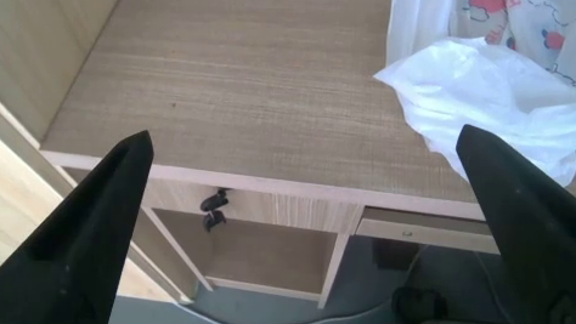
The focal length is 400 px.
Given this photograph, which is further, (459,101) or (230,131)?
(230,131)

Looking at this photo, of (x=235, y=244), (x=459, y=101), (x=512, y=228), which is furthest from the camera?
(x=235, y=244)

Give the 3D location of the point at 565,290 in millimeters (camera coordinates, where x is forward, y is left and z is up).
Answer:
(83, -56, -26)

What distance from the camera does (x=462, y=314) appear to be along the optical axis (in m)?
0.958

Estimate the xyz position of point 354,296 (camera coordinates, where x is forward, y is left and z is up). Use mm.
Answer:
(955, -156, -320)

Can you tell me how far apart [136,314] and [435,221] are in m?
0.784

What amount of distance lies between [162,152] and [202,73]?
0.326 feet

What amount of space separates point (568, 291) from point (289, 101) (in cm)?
32.3

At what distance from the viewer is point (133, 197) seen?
11.1cm

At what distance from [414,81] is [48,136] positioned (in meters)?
0.335

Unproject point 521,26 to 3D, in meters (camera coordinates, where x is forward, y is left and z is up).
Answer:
(0.402, -0.231, 0.135)

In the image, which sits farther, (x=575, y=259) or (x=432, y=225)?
(x=432, y=225)

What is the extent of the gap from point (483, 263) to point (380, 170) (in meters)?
0.804

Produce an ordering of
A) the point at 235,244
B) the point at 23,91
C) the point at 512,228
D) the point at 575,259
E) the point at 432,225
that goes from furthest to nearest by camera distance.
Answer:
the point at 235,244 > the point at 432,225 > the point at 23,91 > the point at 512,228 > the point at 575,259

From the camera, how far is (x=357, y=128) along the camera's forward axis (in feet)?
1.226

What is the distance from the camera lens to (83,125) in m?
0.374

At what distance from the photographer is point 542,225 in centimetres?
9.0

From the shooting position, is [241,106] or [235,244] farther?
[235,244]

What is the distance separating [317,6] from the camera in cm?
45.6

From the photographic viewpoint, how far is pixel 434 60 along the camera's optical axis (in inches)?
12.13

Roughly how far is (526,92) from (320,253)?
2.121 ft

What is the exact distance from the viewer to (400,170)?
0.352 metres

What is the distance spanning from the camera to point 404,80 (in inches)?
12.14
